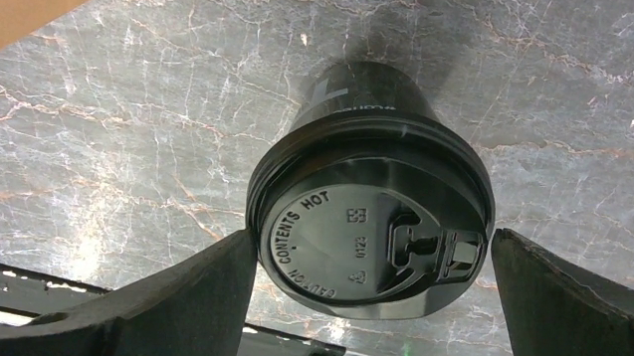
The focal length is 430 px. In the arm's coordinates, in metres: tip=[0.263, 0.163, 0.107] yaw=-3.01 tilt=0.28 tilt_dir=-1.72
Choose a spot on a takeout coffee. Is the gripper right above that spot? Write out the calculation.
Takeout coffee: pixel (371, 223)
Going straight down, the gripper lands at: (373, 237)
Gap right in the picture ≈ -0.002 m
Gap up in the picture ≈ 0.016 m
Picture right, in the arm's axes = (cos(yaw), sin(yaw)) = (cos(-3.01), sin(-3.01)) = (-0.991, -0.131)
Picture up, in the arm's axes = (-sin(yaw), cos(yaw)) = (0.131, -0.991)
Move = gap right * picture right + gap up * picture up = -0.002 * (-0.991, -0.131) + 0.016 * (0.131, -0.991) = (0.004, -0.016) m
Target = tip + move = (0.263, 0.163) + (0.004, -0.016) = (0.267, 0.147) m
Distance to move = sqrt(0.004^2 + (-0.016)^2) = 0.016 m
Lined up (within 0.02 m)? 0.016 < 0.02, so yes
